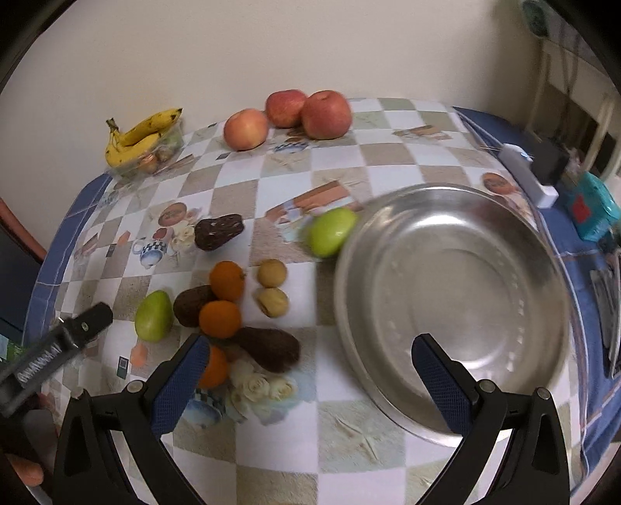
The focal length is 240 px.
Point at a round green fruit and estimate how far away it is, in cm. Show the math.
Pixel: (331, 231)
Opposite edges: (313, 255), (343, 207)
Apparent size = sqrt((343 - 313)^2 + (255 - 207)^2) = 57 px
Real size: about 5.0 cm
Distance from the camera = focal length * real size / apparent size = 240 * 5.0 / 57 = 21.1 cm
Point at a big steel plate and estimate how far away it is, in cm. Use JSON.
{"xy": [458, 307], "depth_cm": 17.7}
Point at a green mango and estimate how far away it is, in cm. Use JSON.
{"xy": [153, 317], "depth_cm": 18.1}
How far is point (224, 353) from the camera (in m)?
0.187
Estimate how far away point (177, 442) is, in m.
0.147
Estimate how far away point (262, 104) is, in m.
0.400
